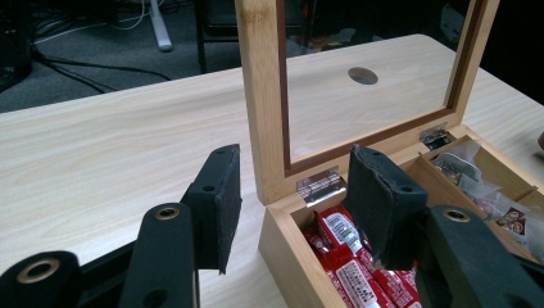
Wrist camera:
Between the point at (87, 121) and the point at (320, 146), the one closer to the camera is the point at (320, 146).
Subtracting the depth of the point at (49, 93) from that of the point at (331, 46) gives -105 centimeters.
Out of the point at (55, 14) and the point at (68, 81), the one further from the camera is the point at (55, 14).
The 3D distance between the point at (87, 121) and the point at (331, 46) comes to 30 centimeters.
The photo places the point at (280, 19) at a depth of 14 centimeters.
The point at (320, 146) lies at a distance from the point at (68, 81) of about 150 centimeters.
